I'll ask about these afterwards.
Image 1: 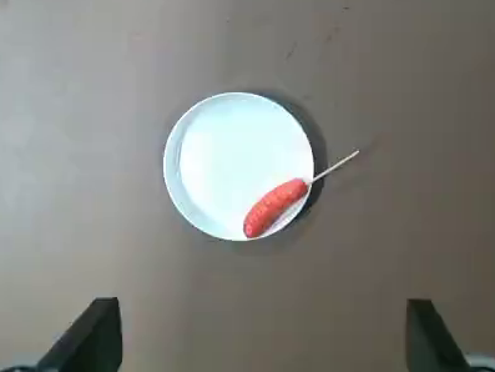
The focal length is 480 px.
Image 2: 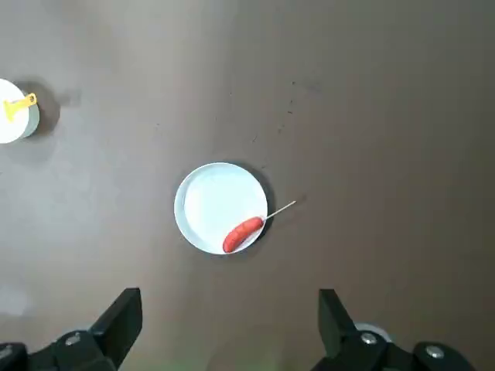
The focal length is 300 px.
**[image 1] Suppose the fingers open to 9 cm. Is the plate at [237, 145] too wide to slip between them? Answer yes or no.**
Yes.

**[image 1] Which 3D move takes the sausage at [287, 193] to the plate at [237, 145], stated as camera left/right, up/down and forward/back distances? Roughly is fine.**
6 cm to the left; 6 cm up; 2 cm forward.

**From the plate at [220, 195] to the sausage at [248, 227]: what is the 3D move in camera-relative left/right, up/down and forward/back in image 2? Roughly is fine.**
6 cm to the right; 6 cm down; 2 cm back.

